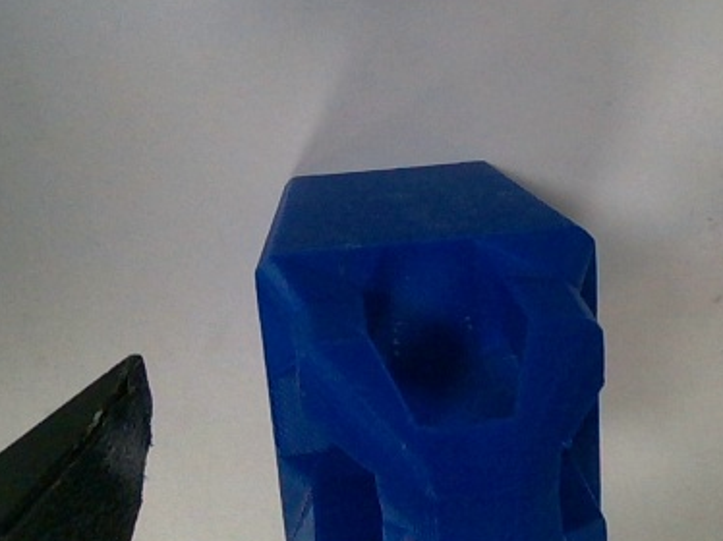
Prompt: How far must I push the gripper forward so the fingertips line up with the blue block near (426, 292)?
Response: 0.2 inches

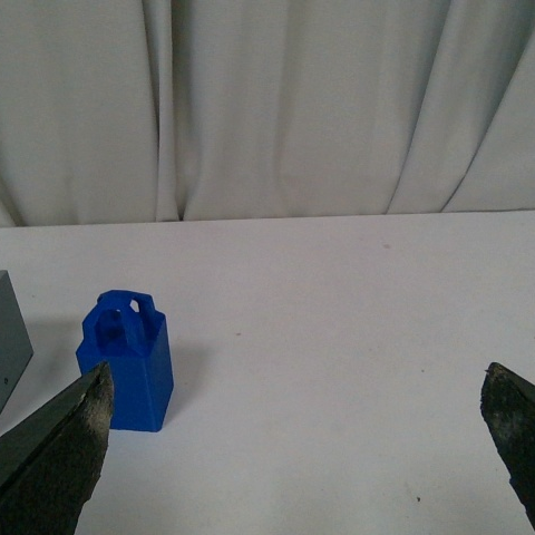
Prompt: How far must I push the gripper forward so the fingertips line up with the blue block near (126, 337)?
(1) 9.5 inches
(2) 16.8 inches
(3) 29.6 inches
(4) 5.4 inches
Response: 4

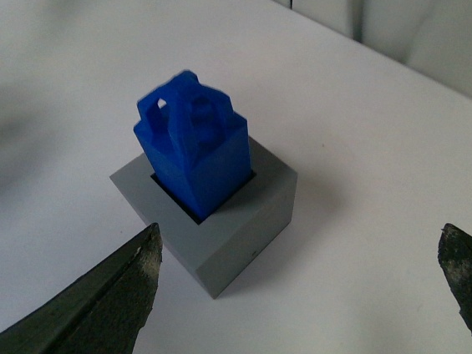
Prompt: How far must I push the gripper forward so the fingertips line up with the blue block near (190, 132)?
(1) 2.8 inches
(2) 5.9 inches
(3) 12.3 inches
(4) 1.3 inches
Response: 1

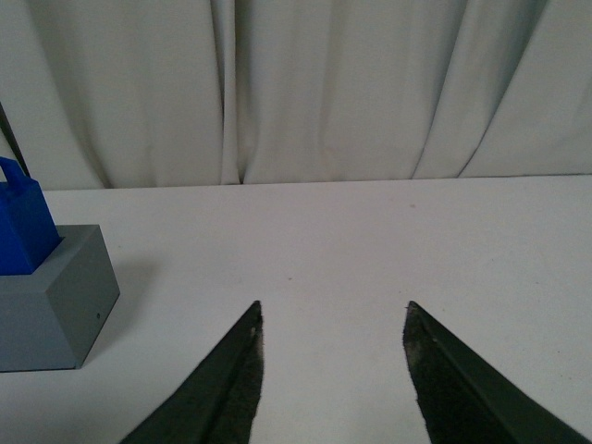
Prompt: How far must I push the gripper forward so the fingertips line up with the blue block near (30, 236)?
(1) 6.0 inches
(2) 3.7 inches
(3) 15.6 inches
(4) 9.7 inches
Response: 1

